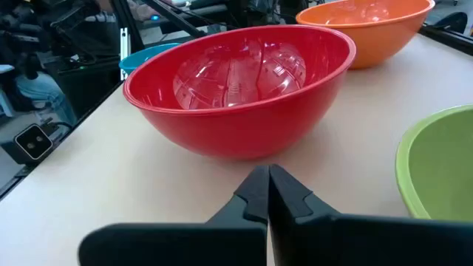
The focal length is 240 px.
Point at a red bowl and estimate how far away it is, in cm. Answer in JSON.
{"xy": [233, 92], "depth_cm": 35.7}
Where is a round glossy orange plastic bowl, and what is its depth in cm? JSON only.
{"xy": [377, 32], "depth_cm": 36.0}
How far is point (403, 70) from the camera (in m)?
0.414
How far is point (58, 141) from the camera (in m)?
0.417
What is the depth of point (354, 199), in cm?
22.9
